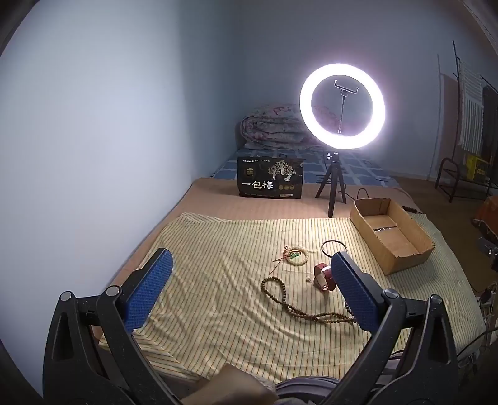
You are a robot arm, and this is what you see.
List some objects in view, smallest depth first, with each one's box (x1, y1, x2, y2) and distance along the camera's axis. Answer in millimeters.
1. striped cloth: [134, 213, 484, 382]; 321 mm
2. red wristwatch: [314, 263, 336, 292]; 343 mm
3. cardboard box: [350, 198, 435, 275]; 416 mm
4. ring light: [300, 64, 385, 149]; 524 mm
5. black snack bag: [237, 156, 303, 198]; 684 mm

